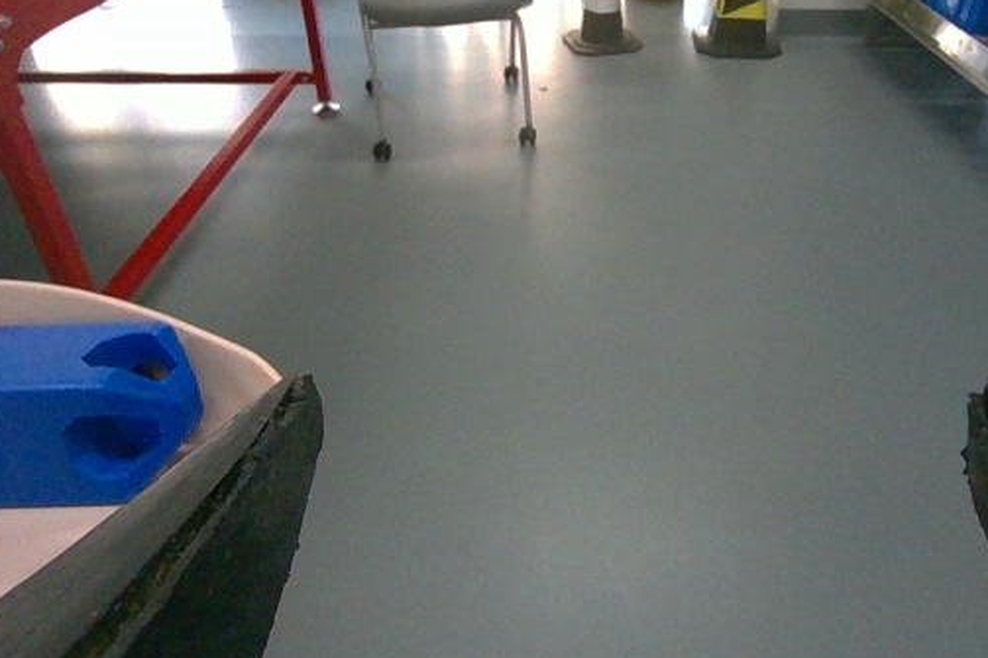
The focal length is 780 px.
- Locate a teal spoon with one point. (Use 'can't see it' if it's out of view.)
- can't see it
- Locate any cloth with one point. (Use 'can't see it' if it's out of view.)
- can't see it
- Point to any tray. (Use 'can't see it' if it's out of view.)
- x=2, y=552
